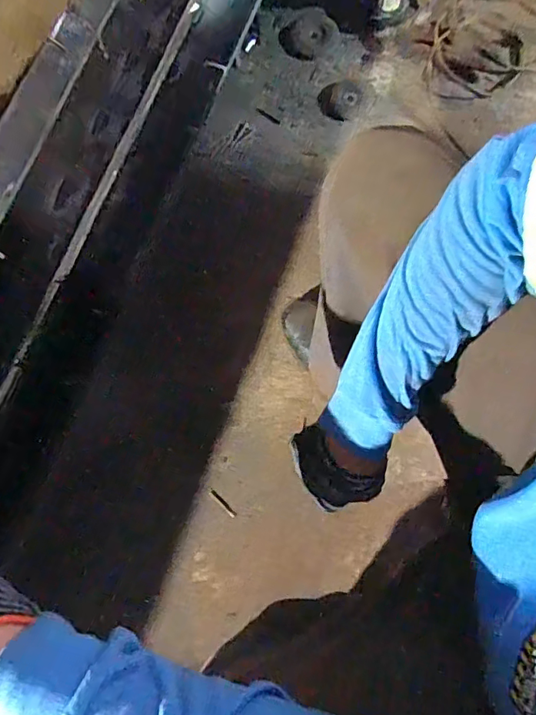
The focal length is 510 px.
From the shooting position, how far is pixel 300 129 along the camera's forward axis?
0.982m

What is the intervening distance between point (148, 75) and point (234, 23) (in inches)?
12.90

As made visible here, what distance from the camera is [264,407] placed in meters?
0.855

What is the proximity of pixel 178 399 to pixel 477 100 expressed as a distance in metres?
0.783

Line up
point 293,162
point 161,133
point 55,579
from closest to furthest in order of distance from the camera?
point 55,579 → point 161,133 → point 293,162

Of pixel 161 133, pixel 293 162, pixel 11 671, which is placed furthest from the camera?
pixel 293 162

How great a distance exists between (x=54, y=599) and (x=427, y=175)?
74.4 cm

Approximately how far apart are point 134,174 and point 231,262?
0.202 meters

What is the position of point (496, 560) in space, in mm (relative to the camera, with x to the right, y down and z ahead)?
(164, 146, 348)

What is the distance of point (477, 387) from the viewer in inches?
17.98

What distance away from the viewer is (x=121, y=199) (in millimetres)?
783

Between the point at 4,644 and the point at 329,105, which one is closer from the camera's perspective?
the point at 4,644

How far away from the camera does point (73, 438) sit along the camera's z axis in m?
0.789

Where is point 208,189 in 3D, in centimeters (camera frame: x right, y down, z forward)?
(-10.1, -28.5, 88.0)

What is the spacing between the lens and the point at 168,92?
2.733 feet

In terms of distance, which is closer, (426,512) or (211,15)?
(426,512)

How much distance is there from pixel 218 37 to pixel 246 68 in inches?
3.68

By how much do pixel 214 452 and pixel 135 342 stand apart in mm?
220

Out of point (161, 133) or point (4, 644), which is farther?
point (161, 133)

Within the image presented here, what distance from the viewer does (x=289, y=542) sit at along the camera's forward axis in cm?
79.6

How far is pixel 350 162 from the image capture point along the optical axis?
0.417m

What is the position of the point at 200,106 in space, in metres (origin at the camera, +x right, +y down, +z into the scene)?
(-0.113, -0.422, 0.876)

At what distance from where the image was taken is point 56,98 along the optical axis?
66.8cm
